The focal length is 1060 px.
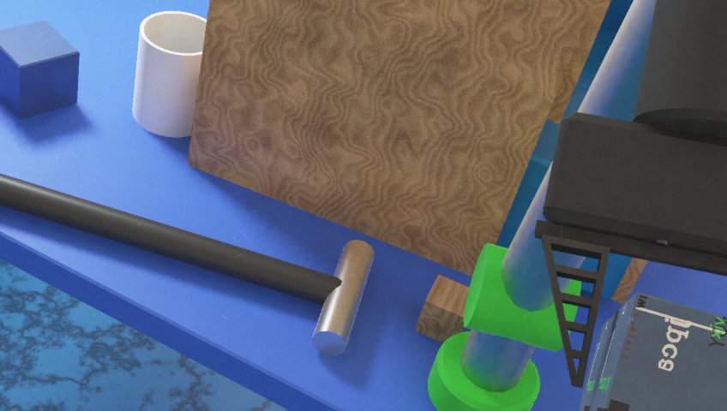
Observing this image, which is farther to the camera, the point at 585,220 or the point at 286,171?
the point at 286,171

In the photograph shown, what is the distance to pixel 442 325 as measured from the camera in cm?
83.7

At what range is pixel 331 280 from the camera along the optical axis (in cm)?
83.8

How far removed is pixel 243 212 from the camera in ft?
2.999

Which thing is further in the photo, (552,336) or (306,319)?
(306,319)

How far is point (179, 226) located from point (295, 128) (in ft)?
0.418

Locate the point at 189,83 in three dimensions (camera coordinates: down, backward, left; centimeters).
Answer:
(-10.8, -93.6, 15.5)

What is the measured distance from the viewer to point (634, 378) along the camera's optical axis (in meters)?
0.310

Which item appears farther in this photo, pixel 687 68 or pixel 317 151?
pixel 317 151

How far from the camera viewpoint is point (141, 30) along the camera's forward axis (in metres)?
0.929

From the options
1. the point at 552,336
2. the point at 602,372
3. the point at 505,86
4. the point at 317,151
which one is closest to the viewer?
the point at 602,372

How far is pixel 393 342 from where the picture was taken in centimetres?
83.7

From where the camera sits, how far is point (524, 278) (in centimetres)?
68.9

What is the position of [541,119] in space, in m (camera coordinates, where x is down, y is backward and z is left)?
(-0.066, -0.805, -0.136)

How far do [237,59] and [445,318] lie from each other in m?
0.269

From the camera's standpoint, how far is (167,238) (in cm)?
83.7

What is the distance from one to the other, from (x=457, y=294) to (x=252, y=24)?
0.886 ft

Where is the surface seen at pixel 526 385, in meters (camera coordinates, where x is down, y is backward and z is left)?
(0.134, -0.784, -0.121)

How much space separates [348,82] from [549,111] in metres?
0.161

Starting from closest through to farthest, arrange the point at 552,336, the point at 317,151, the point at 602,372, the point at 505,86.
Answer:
the point at 602,372 → the point at 552,336 → the point at 505,86 → the point at 317,151

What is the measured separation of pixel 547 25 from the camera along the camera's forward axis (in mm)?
760

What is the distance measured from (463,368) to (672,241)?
41.2 cm
